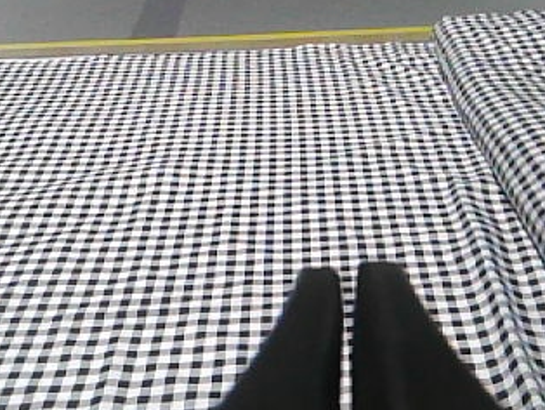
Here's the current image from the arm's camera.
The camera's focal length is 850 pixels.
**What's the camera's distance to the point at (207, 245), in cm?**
96.9 cm.

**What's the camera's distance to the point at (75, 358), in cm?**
81.7 cm.

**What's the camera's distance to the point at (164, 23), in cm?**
323.2 cm.

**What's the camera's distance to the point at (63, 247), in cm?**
98.5 cm.

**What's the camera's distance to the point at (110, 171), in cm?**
114.1 cm.

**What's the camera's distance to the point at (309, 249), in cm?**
95.1 cm.

